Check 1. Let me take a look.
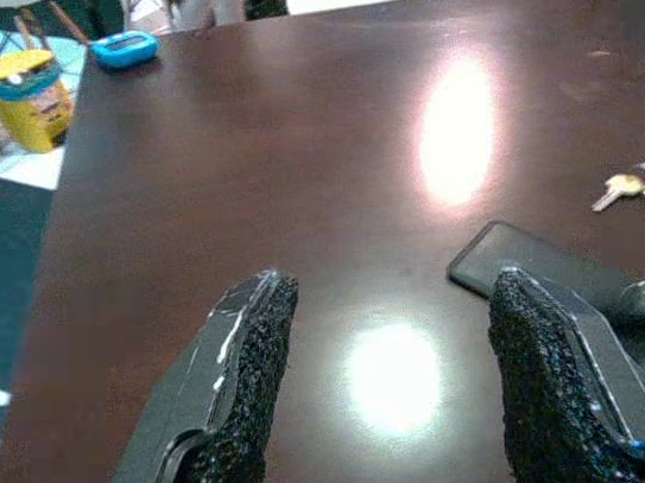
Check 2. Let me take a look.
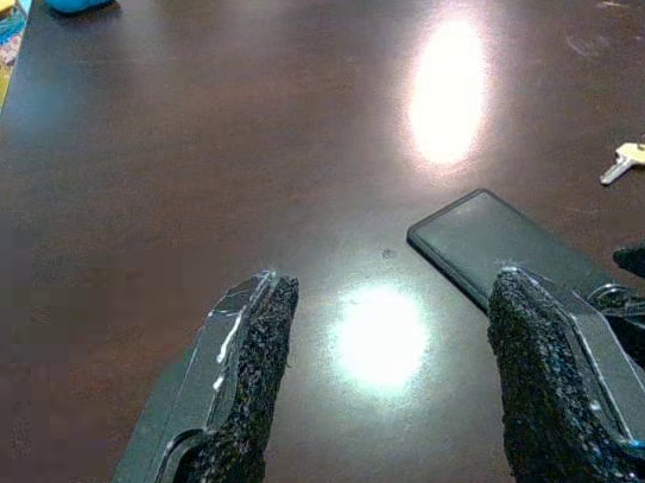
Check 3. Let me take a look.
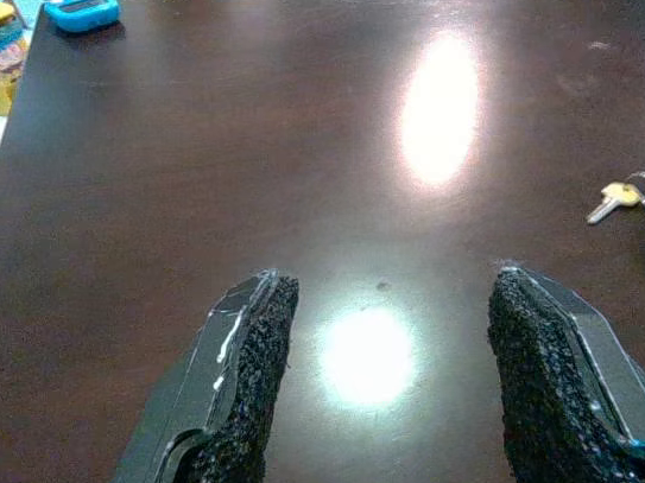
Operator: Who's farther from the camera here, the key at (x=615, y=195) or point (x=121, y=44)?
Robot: Point (x=121, y=44).
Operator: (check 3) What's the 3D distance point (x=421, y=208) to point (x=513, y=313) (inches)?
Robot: Approximately 8.7 inches.
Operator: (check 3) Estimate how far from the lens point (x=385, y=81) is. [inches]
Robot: Approximately 16.6 inches.
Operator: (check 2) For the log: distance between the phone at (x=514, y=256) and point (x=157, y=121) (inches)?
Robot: Approximately 10.4 inches.
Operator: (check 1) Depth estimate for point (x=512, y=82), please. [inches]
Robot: Approximately 18.4 inches.
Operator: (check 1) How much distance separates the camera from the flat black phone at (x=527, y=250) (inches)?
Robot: Approximately 11.6 inches.
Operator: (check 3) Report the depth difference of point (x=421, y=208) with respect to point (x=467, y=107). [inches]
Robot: Approximately -3.2 inches.
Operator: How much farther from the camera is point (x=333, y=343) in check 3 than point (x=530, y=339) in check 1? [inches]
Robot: 6.2 inches.
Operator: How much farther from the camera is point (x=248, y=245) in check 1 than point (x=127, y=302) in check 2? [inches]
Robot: 3.1 inches.
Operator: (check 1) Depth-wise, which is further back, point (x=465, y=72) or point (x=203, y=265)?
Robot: Point (x=465, y=72).
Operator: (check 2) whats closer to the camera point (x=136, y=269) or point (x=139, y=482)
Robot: Point (x=139, y=482).
